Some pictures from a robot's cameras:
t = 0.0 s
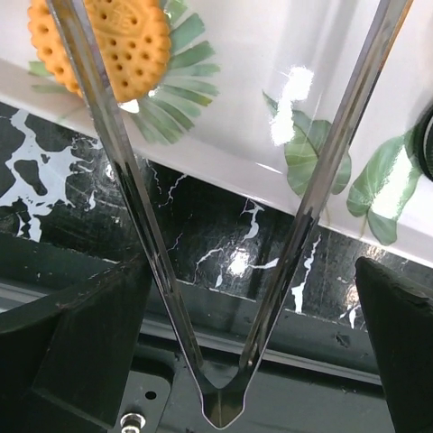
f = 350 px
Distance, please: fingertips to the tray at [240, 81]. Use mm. Approx. 76 mm
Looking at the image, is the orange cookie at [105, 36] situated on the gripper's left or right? Left
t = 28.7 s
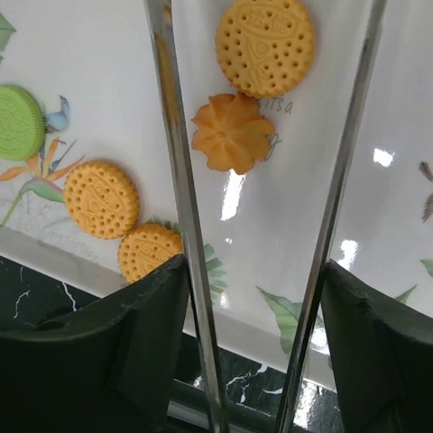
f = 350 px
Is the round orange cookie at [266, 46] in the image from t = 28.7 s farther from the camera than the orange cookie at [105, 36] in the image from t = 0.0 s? Yes
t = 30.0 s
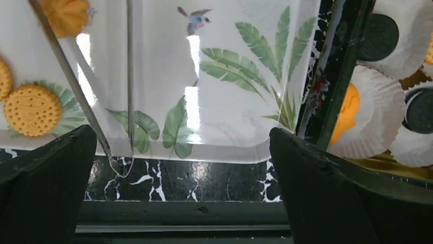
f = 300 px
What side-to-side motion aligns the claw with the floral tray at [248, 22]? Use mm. Right by 58 mm
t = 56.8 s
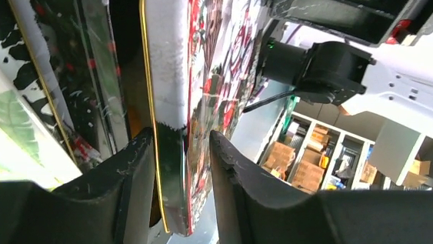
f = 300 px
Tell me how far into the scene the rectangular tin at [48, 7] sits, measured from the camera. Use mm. Approx. 107 mm
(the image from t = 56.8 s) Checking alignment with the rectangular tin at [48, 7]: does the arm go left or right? Left
